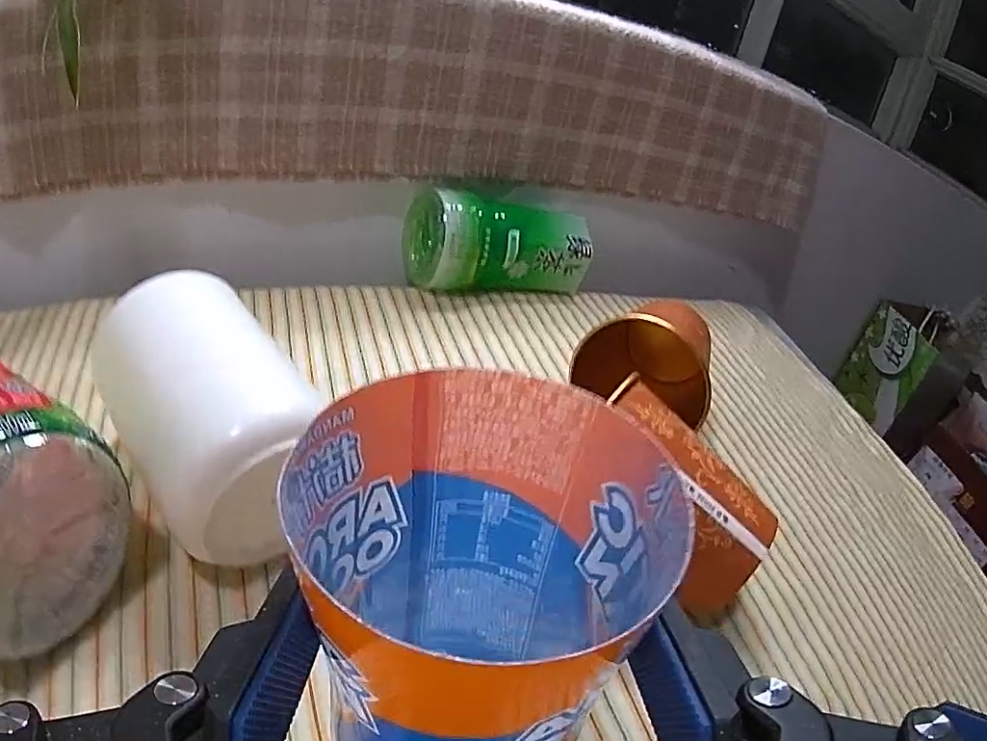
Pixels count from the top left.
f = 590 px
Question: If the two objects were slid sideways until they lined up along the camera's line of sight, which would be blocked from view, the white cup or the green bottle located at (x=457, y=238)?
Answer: the green bottle

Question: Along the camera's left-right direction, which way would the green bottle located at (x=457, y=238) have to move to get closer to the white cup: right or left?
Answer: left

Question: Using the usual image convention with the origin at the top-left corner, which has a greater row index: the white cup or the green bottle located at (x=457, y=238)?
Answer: the white cup

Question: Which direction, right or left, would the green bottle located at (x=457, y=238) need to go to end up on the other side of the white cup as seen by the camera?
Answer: left

